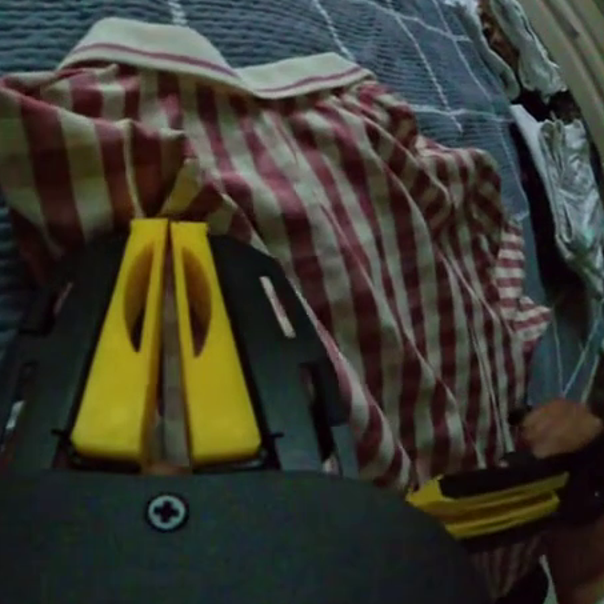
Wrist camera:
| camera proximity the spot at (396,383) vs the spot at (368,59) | the spot at (396,383) |
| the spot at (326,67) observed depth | 250 mm |
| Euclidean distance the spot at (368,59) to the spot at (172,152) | 290 mm |
